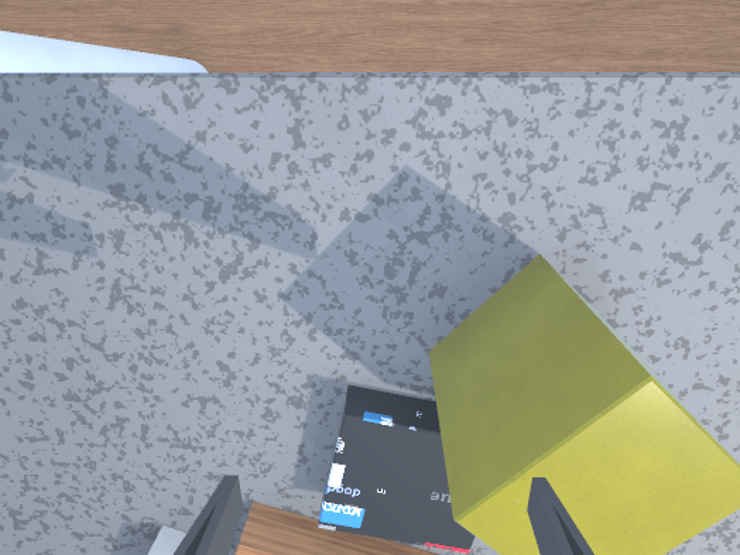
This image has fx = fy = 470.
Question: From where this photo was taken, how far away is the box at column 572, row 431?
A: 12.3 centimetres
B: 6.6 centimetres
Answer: A

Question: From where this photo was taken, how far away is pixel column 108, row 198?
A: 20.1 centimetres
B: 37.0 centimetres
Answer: A

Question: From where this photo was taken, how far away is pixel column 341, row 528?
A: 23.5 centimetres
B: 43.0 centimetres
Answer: A

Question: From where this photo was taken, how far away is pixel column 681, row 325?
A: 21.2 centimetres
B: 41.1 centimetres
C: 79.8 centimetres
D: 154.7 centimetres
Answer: A

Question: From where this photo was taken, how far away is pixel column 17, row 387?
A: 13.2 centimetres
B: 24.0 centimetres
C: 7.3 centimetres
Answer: B

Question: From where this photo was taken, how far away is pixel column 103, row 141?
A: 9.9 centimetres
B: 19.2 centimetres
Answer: B

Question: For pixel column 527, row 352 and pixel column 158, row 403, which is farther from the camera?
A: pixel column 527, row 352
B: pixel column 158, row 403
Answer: B

